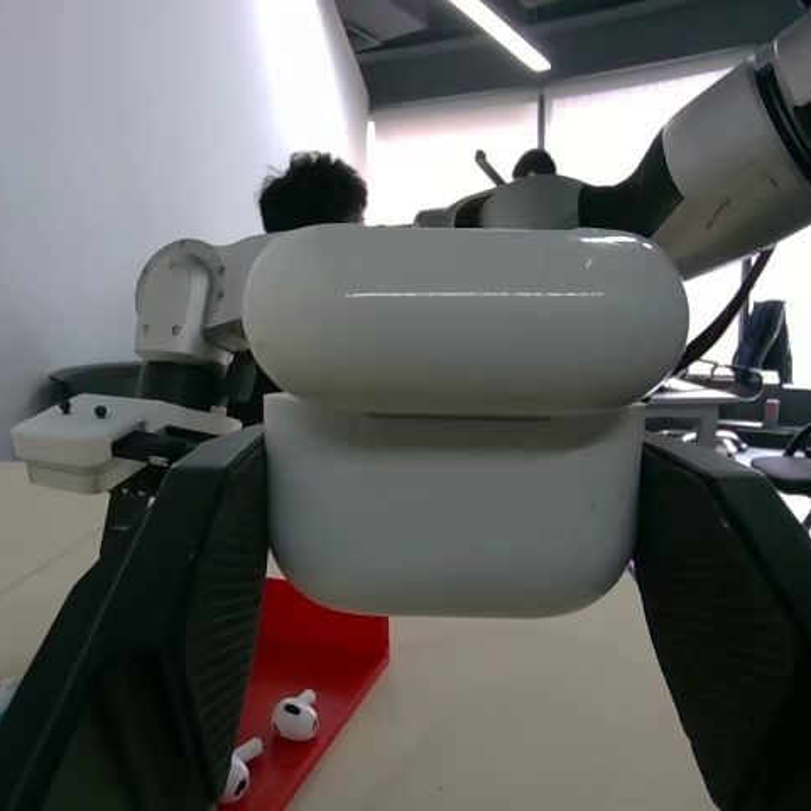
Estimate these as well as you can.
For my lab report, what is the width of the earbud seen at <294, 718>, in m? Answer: Just about 0.02 metres.
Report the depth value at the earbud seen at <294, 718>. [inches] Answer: 11 inches.
